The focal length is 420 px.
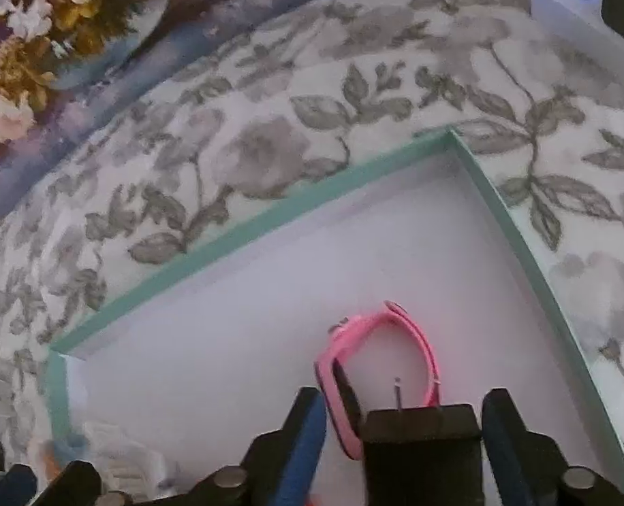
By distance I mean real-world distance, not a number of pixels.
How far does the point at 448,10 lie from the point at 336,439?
0.293m

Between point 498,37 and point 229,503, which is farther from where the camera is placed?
point 498,37

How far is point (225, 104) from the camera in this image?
314 mm

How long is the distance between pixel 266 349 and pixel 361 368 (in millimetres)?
51

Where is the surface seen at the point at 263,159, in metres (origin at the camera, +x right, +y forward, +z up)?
(-0.033, 0.266, 0.060)

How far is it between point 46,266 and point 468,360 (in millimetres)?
382

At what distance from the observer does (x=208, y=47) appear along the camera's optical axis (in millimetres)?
368

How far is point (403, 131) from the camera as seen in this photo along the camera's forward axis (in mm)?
229

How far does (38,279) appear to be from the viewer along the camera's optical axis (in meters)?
0.353

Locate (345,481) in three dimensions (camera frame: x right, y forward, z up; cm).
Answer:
(1.1, 16.2, -9.9)

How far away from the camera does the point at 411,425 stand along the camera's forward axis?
0.372 ft

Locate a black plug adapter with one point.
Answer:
[426,482]

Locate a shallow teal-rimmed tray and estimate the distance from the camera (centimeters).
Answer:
(469, 228), 18.5 centimeters

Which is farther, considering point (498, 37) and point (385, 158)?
point (498, 37)

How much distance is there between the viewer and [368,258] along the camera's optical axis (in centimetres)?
20.0

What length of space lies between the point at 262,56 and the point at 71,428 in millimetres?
317

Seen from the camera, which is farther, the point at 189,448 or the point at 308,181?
the point at 308,181

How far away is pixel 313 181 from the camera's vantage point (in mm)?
239

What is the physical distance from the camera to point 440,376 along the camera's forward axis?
0.536ft

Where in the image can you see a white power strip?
(610, 33)

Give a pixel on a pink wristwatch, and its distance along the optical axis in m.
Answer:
[385,353], 0.178 m
